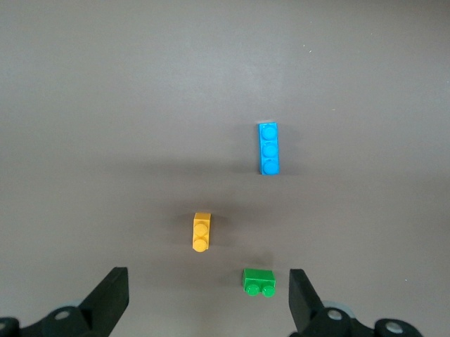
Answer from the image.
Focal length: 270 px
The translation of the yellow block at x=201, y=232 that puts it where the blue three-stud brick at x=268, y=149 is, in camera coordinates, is 4.7 inches to the right, 6.0 inches up and 1.2 inches back.
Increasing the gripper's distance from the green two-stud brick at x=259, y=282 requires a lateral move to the left.
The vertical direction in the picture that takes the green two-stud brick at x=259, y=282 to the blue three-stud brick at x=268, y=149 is up.
